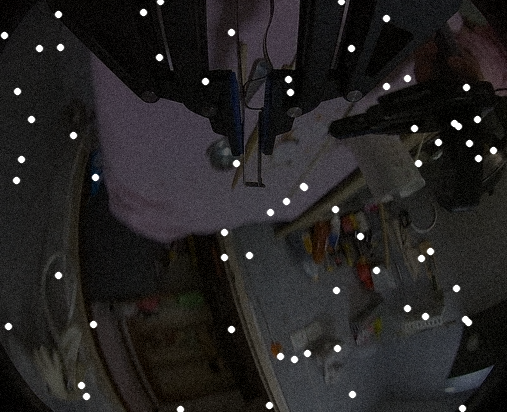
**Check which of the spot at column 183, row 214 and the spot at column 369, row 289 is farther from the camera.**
spot at column 369, row 289

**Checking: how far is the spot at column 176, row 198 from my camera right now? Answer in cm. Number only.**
32.0

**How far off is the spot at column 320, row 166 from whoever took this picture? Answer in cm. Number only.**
37.7

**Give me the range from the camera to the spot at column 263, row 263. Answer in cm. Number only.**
83.5

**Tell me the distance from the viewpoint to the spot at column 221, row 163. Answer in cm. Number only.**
24.4

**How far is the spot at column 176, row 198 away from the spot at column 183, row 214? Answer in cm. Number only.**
5.5

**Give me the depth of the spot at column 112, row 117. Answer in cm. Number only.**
13.9

